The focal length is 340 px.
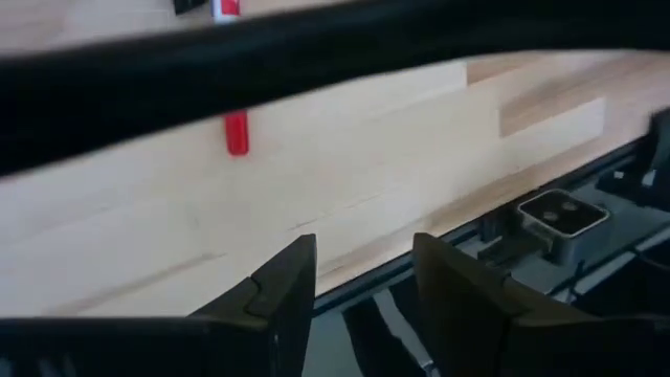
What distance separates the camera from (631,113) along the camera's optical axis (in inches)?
11.26

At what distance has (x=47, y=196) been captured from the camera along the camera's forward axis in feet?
0.461

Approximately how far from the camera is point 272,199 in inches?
7.16

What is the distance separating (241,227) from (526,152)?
0.683 feet

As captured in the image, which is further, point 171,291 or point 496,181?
point 496,181

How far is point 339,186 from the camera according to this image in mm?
196

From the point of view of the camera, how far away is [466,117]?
216mm

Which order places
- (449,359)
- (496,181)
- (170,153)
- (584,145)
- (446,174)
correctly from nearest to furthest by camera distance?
(449,359) → (170,153) → (446,174) → (496,181) → (584,145)

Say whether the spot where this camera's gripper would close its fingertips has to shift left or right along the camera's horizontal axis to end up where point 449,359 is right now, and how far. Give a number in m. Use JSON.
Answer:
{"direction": "right", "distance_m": 0.018}

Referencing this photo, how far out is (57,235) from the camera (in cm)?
14.7

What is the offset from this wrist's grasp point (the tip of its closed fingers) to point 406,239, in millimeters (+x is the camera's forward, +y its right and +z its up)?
(122, 37, -13)

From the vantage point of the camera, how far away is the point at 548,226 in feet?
0.710

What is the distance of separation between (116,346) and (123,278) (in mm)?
154

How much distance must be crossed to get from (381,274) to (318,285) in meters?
0.045

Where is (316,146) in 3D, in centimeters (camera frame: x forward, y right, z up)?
(18.2, -1.1, 2.4)

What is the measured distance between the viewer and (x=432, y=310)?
0.093m

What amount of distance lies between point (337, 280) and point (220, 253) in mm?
77

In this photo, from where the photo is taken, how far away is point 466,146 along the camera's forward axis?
224 mm

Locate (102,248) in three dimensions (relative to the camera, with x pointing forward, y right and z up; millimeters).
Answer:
(156, -109, -26)

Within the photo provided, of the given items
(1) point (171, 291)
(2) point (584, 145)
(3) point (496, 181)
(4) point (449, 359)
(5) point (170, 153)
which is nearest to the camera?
(4) point (449, 359)

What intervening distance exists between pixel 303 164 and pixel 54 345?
0.493 ft

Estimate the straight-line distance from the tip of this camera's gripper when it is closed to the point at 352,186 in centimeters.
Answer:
9.3

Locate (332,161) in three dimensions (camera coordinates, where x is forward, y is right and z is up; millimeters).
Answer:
(188, -3, 17)

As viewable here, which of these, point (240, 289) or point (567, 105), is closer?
point (240, 289)

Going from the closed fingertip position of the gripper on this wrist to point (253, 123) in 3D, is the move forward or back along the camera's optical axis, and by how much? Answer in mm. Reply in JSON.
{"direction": "forward", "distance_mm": 55}

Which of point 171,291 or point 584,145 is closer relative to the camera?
point 171,291

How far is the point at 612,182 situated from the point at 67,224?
40.5cm
